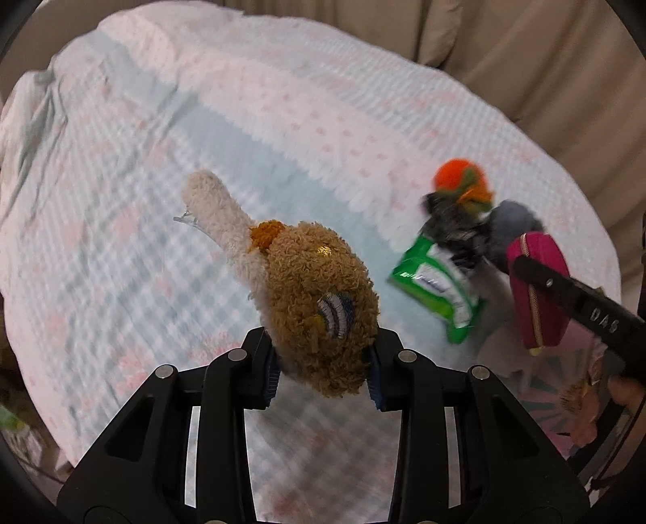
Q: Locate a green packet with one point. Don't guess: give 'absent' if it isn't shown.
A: 439,290
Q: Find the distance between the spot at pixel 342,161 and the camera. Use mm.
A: 300
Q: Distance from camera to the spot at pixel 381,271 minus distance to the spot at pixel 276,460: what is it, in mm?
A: 92
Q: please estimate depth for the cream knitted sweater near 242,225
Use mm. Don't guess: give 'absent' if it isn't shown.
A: absent
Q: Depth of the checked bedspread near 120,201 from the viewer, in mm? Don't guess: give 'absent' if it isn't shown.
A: 225
